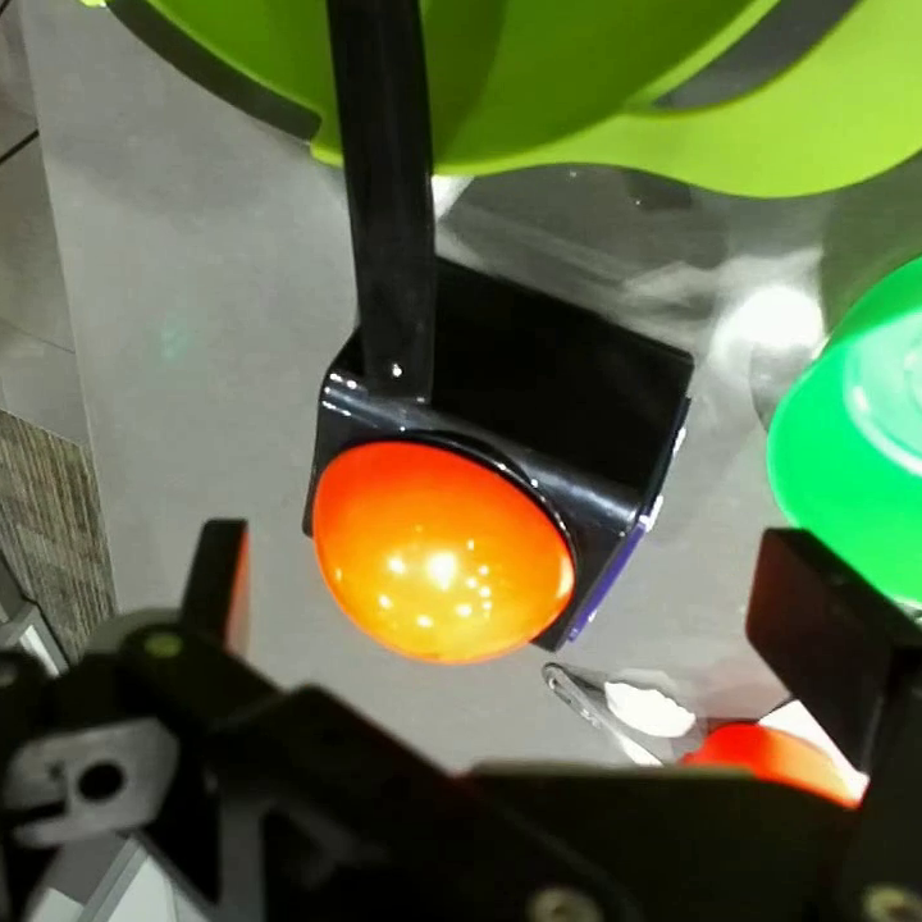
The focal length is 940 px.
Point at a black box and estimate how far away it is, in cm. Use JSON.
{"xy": [573, 372], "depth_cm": 30.5}
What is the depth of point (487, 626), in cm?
29.1
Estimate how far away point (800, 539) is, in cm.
15.0
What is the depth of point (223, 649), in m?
0.115
